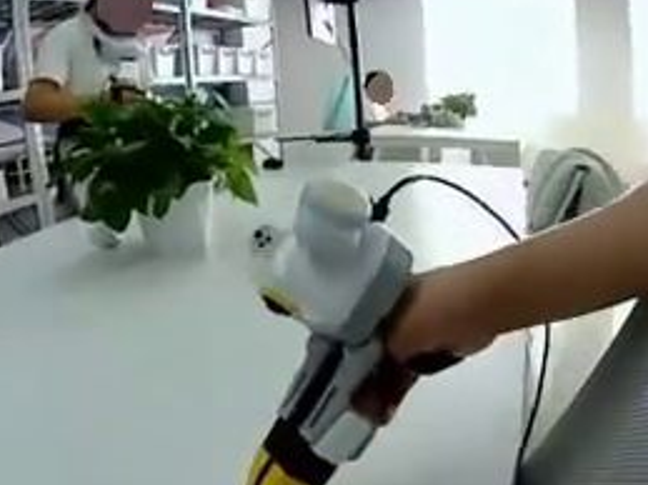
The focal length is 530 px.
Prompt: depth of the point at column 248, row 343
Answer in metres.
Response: 0.58

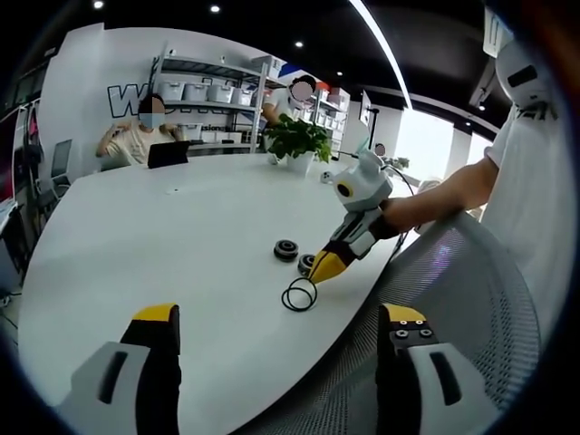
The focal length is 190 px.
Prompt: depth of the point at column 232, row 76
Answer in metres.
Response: 2.27

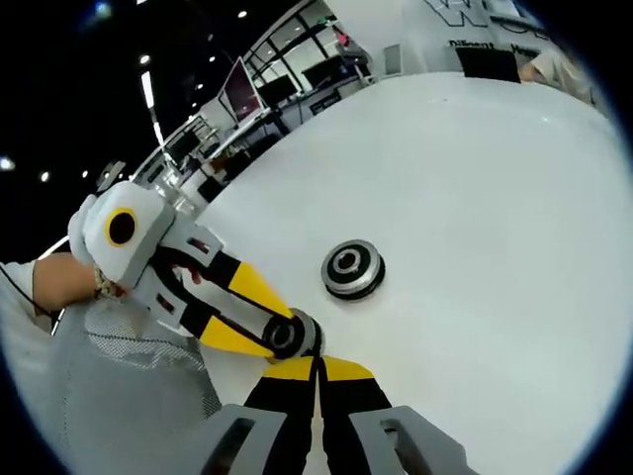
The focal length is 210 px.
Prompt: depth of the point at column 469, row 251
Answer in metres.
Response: 0.12

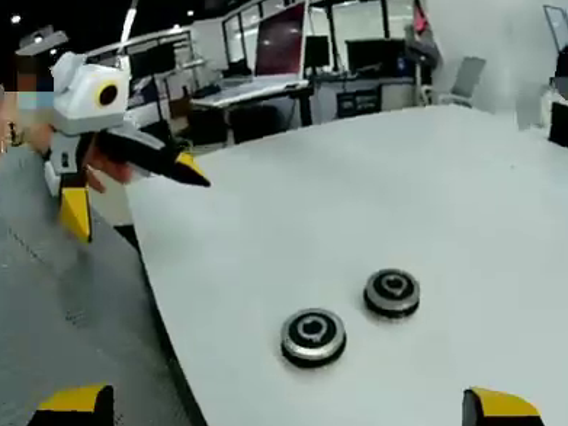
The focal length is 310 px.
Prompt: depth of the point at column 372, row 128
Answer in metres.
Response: 0.56

